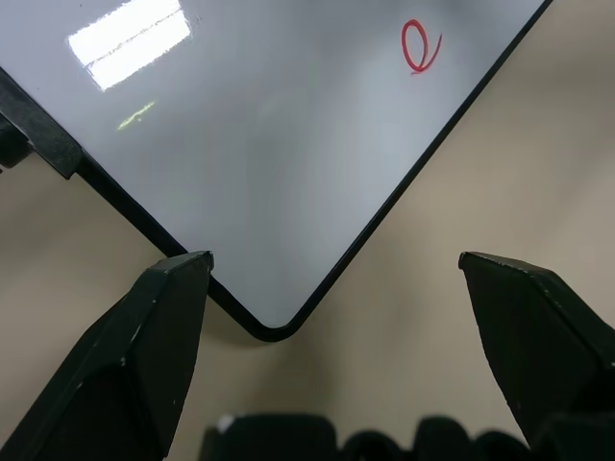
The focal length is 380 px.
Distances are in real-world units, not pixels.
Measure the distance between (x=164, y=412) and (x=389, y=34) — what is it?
0.537 ft

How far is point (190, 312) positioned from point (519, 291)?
0.07 m

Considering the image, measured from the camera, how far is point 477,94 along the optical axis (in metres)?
0.20

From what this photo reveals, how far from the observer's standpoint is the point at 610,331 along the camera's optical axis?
0.06 metres

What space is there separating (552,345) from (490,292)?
0.02 m

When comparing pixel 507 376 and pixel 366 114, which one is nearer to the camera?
pixel 507 376

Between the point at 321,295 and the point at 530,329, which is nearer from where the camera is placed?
the point at 530,329

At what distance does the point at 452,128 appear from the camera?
0.614ft

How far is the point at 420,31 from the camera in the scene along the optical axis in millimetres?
172

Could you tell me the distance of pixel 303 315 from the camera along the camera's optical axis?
0.14 metres

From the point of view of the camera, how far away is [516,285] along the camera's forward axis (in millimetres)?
79

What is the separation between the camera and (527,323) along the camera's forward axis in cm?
7.4

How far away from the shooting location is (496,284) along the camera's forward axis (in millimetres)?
87

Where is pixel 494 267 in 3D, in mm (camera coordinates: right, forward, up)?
(44, 88, -8)

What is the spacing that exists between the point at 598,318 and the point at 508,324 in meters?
0.02

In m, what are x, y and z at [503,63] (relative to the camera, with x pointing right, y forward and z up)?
(0.109, 0.209, 0.094)

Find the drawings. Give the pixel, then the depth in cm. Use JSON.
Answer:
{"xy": [419, 48], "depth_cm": 17.3}

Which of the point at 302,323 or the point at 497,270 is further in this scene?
the point at 302,323
